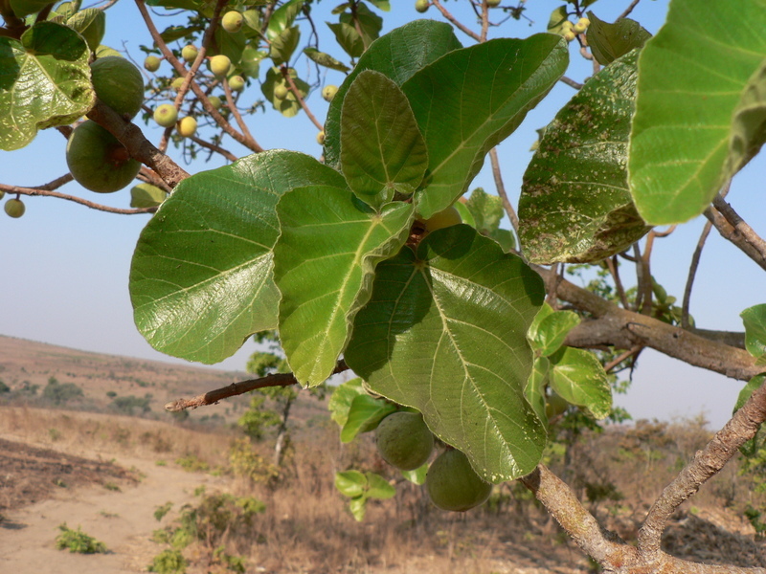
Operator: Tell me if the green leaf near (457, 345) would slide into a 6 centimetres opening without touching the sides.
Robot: no
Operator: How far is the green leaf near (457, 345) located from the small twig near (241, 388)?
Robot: 16.8 centimetres
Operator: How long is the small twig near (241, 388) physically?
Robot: 14.2 centimetres
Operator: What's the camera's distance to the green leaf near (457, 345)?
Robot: 56.0 centimetres
